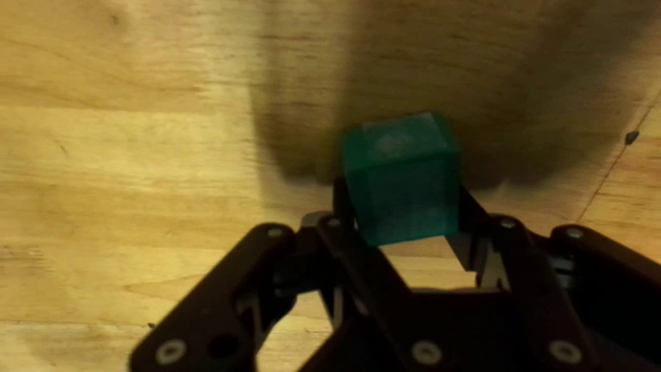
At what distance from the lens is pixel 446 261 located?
0.197 meters

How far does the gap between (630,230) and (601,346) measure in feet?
0.436

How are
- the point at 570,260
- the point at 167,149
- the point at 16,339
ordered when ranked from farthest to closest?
1. the point at 16,339
2. the point at 167,149
3. the point at 570,260

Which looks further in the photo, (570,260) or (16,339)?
(16,339)

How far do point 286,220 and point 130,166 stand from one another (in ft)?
0.235

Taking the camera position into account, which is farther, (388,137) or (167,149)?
(167,149)

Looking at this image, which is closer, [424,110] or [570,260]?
[570,260]

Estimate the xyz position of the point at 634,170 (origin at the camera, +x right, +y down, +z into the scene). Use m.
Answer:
(0.126, -0.007, 0.159)

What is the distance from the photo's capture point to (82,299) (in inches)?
8.70

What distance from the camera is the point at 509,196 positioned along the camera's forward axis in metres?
0.169

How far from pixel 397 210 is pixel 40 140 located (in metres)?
0.148

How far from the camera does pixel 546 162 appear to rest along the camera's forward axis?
15.7cm

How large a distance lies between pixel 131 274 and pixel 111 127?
0.299ft

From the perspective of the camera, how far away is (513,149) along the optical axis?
6.06 inches

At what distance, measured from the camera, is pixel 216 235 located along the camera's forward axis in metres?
0.187

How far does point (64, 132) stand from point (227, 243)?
0.275 ft

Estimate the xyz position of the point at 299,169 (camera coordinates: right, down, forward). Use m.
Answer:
(-0.014, -0.008, 0.162)

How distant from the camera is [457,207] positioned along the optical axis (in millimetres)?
139

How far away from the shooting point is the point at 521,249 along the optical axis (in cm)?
10.4

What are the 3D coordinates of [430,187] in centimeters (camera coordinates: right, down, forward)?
(3.4, 0.0, 13.3)

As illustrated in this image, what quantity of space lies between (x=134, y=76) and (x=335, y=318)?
0.112m

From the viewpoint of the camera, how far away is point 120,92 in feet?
0.470

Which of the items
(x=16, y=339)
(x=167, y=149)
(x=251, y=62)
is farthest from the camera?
(x=16, y=339)
